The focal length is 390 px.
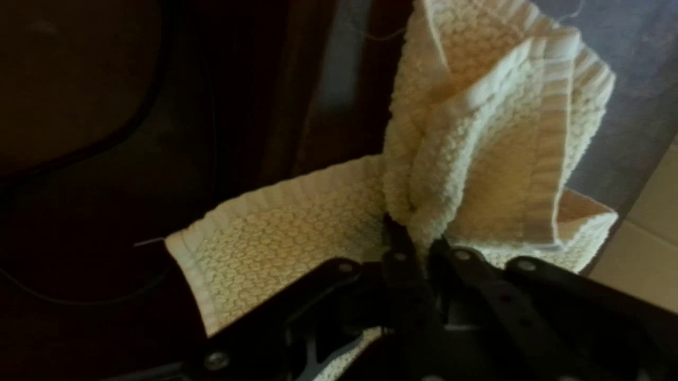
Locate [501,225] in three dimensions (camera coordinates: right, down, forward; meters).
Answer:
(0.060, 0.013, 0.146)

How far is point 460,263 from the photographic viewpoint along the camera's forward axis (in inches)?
4.85

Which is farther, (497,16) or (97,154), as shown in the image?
(97,154)

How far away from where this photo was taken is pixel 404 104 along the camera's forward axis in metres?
0.138

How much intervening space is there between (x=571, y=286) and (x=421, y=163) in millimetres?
59

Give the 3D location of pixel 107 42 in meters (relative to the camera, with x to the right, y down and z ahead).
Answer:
(-0.127, -0.082, 0.212)

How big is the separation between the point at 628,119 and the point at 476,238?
12.8 centimetres

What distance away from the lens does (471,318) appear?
0.105 metres

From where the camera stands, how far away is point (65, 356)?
0.277 metres

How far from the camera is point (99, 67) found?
21.6 centimetres

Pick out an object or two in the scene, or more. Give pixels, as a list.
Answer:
- loose thread (150, 242)

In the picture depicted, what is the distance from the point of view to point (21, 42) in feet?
0.652

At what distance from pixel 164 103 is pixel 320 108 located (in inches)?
5.55

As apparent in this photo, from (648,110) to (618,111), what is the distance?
0.073 feet

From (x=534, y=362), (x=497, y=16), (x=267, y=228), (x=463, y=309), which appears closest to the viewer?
(x=534, y=362)

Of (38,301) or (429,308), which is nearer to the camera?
(429,308)

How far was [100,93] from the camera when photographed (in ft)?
0.726

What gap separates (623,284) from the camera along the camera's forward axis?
1.254ft
